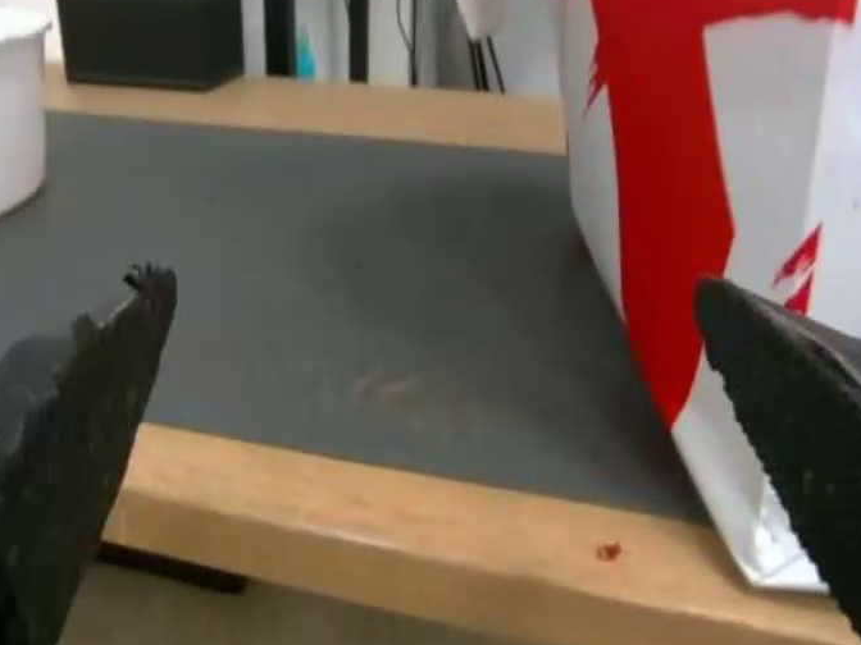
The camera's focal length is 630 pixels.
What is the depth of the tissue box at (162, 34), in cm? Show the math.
Physical span: about 22.8 cm
Opposite edges: (61, 32), (242, 36)
Apparent span = sqrt((242 - 61)^2 + (36 - 32)^2) = 181 px
Depth = focal length * physical span / apparent span = 630 * 22.8 / 181 = 79.4 cm
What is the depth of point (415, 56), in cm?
203.1
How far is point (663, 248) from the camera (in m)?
0.234
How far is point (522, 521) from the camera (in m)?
0.244
